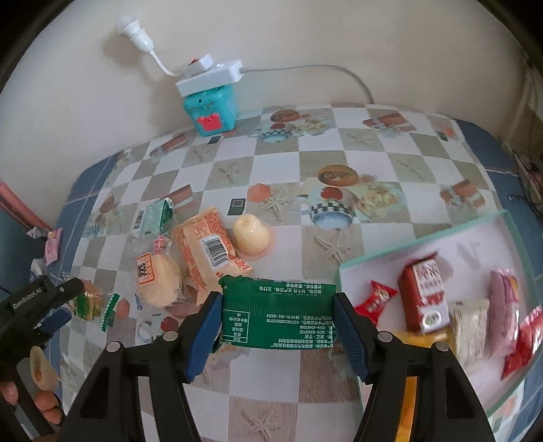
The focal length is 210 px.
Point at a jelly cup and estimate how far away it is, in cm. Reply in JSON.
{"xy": [251, 236], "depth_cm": 20.1}
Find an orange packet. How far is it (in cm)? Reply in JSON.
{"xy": [207, 252], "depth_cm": 19.8}
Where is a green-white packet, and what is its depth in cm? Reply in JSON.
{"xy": [153, 218], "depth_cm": 23.9}
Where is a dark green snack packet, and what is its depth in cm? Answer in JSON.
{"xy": [277, 315], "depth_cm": 11.0}
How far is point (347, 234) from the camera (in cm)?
21.5
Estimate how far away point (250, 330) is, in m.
0.11
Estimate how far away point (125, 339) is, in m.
0.20
